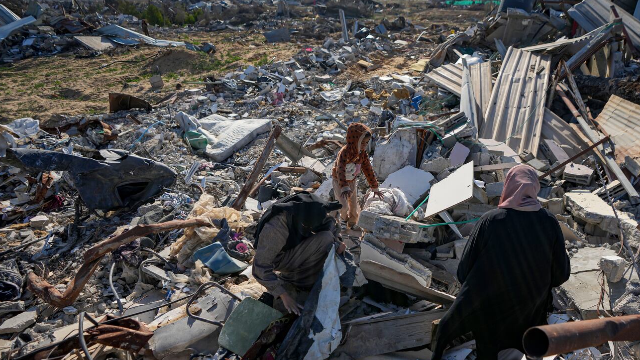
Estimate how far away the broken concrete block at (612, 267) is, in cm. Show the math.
Edges: (613, 255), (613, 283)
True size: about 26.9 cm
Size in pixels = 283 - 255 = 28 px
Focal length: about 350 px
Depth = focal length * true size / size in pixels = 350 * 26.9 / 28 = 336.2 cm
